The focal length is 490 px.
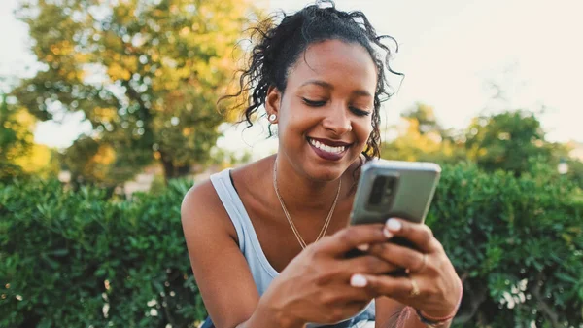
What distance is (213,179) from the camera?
2316 mm

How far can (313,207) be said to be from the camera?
92.2 inches

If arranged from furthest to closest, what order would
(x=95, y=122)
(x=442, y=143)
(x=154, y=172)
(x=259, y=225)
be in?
(x=154, y=172)
(x=442, y=143)
(x=95, y=122)
(x=259, y=225)

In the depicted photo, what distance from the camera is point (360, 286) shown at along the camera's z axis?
3.79 ft

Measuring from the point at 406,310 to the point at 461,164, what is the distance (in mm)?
2448

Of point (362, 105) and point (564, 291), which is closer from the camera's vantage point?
point (362, 105)

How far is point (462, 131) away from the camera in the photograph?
21.2 metres

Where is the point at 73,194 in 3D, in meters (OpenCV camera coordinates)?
(-1.64, 0.23, 3.68)

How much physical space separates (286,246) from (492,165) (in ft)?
56.4

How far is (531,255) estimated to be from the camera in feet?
11.2

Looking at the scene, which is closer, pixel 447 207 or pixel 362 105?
pixel 362 105

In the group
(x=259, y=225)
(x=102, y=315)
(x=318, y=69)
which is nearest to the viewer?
(x=318, y=69)

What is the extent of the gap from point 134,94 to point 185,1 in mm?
5056

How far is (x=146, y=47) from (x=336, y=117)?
76.0 ft

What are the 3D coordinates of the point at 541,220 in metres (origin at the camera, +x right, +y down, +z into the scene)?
(1.75, 0.39, 3.43)

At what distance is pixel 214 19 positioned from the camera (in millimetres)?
23266

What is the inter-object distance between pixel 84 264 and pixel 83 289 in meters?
0.19

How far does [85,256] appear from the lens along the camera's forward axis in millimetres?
3281

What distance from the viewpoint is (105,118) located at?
76.8 feet

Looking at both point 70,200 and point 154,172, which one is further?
point 154,172

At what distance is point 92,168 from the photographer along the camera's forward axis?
83.8 ft

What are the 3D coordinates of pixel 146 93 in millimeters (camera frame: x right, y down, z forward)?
(-6979, -3361, 23547)

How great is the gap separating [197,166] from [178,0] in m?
8.07
